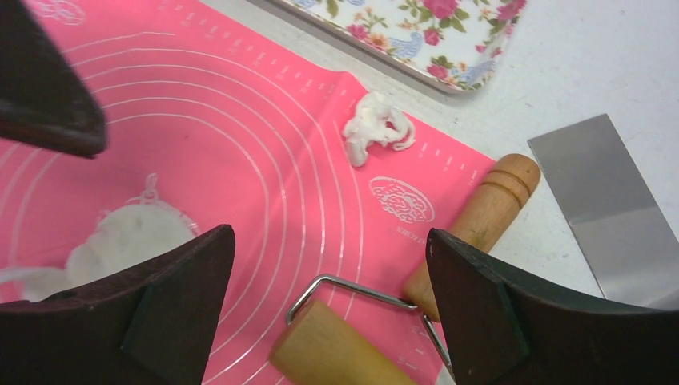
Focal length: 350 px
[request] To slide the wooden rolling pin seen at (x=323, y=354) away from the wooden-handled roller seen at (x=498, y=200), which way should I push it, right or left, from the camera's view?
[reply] Left.
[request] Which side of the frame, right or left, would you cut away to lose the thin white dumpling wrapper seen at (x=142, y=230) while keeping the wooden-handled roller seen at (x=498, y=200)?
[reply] Left.
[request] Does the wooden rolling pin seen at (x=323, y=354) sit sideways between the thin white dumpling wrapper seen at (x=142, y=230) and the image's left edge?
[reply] No.
